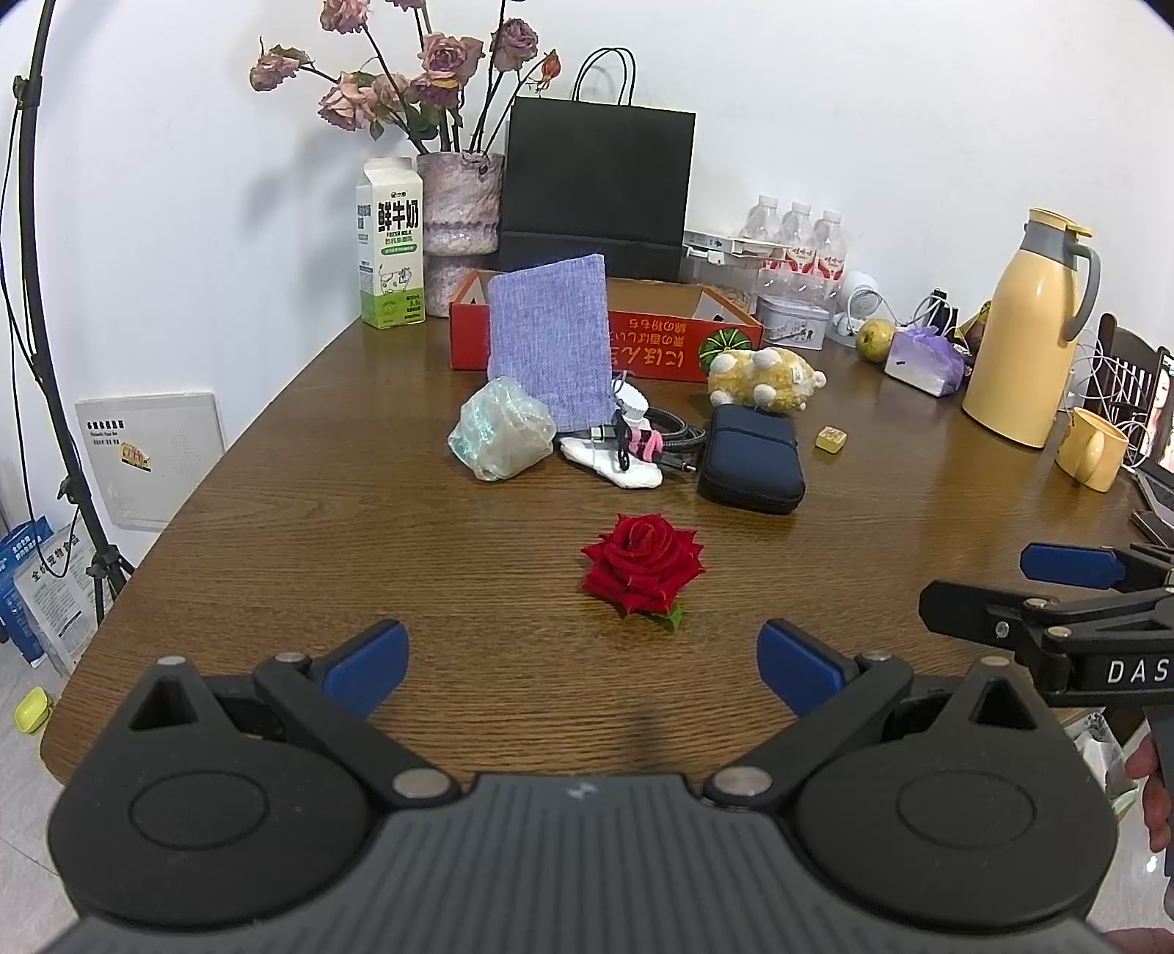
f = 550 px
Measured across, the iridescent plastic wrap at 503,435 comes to 2.4 inches.
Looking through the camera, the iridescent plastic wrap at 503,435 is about 13.5 inches away.
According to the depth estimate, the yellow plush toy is 16.4 inches from the camera.
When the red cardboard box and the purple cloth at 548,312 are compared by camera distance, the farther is the red cardboard box.
